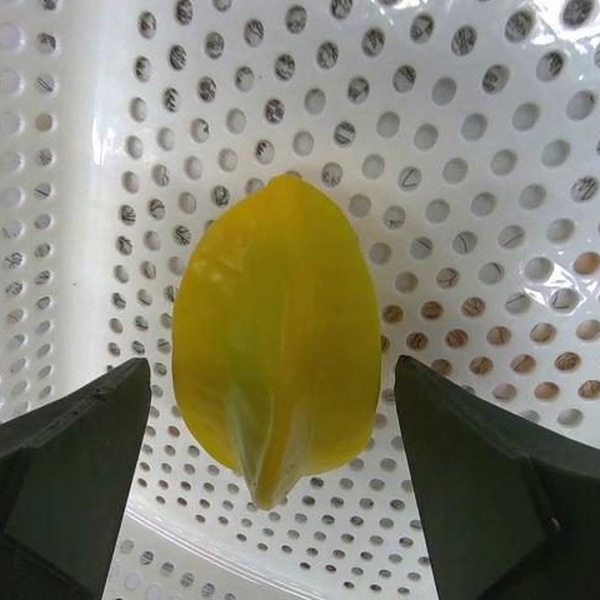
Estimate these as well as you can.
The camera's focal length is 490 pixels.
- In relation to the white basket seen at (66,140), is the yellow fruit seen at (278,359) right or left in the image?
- right
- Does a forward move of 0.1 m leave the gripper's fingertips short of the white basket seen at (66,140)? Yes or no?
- no
